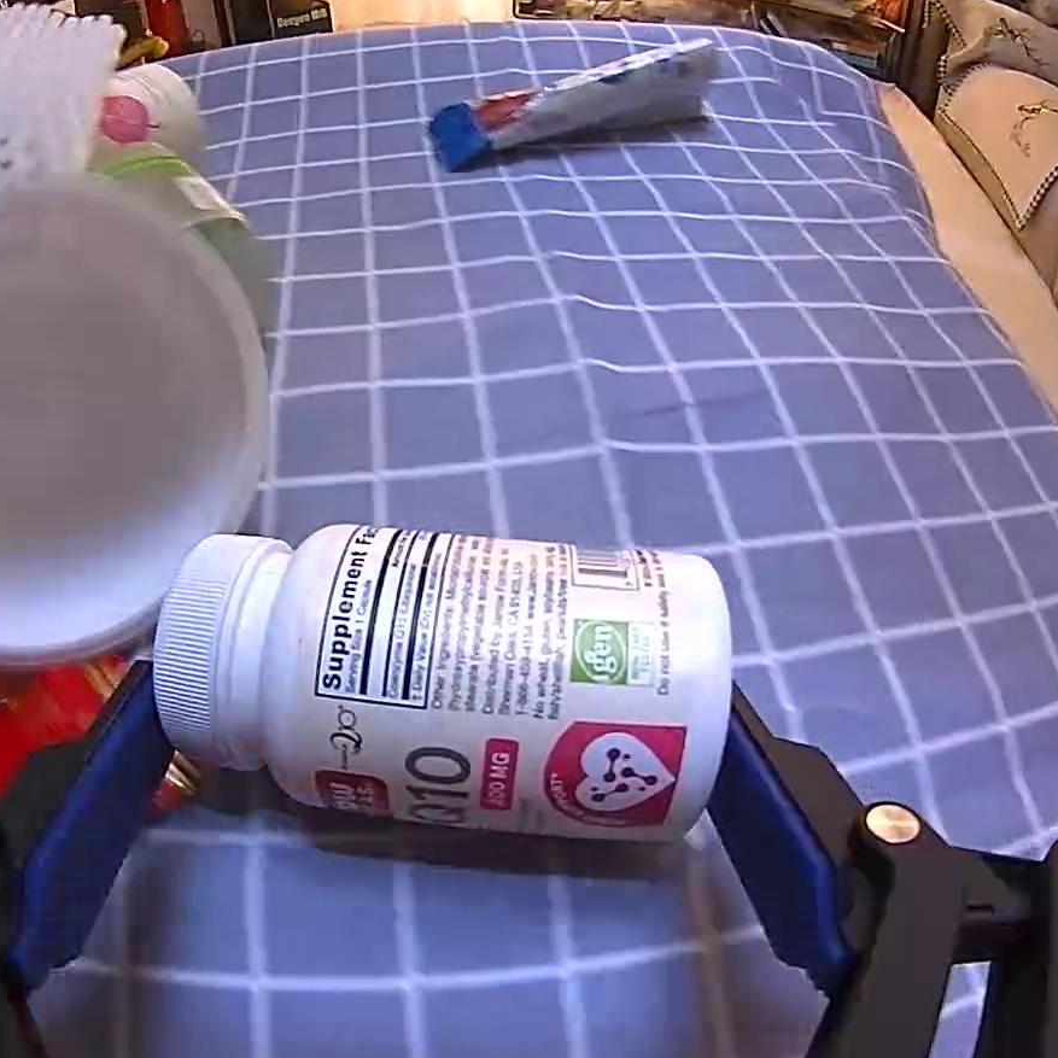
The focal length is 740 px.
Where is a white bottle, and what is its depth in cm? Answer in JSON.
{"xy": [402, 672], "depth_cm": 9.4}
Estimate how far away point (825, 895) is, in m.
0.063
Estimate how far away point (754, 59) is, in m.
0.306
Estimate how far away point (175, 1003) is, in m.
0.101
